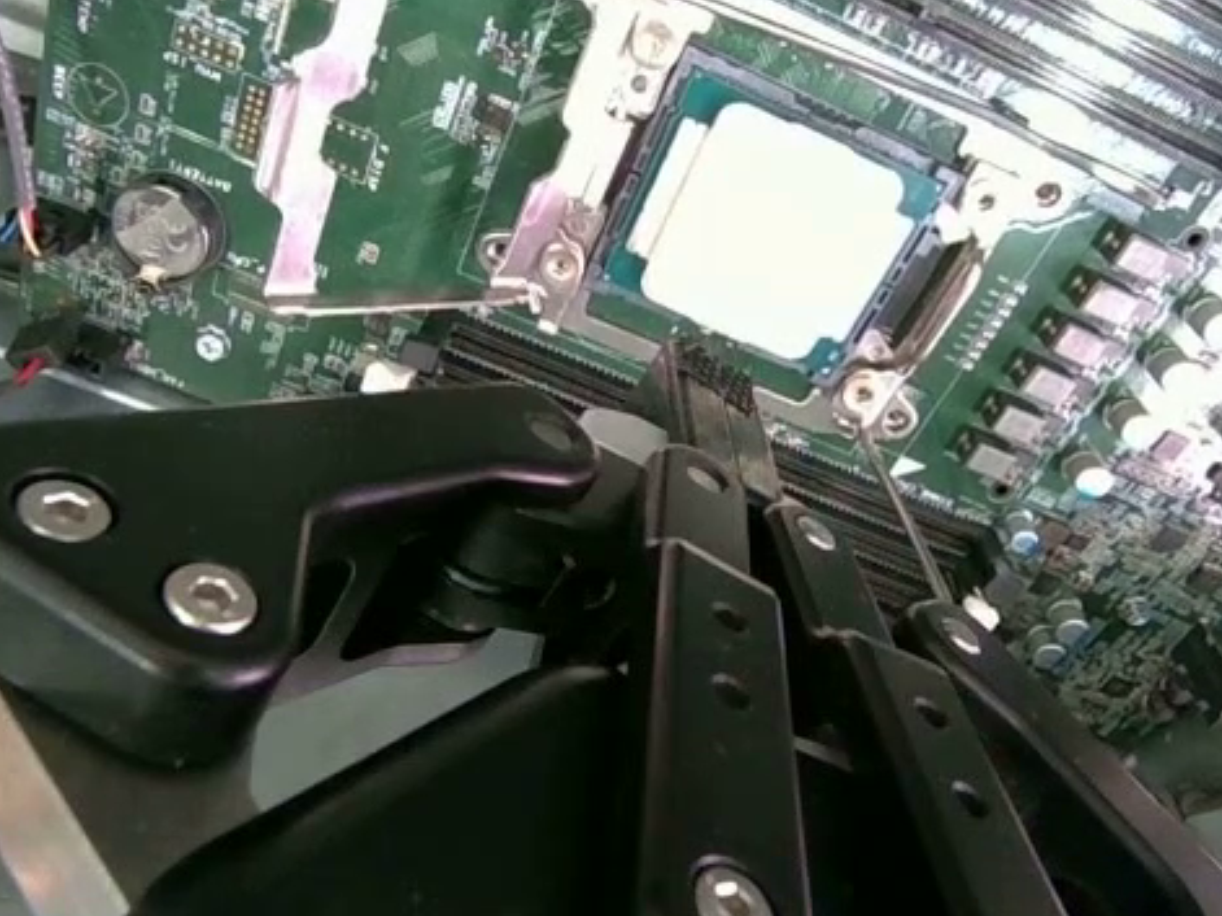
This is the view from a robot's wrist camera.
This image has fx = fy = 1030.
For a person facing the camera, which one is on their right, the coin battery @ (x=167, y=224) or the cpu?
The coin battery.
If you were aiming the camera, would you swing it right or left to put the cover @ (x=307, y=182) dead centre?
Left.
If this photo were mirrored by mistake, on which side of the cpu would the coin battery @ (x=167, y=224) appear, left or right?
Right.
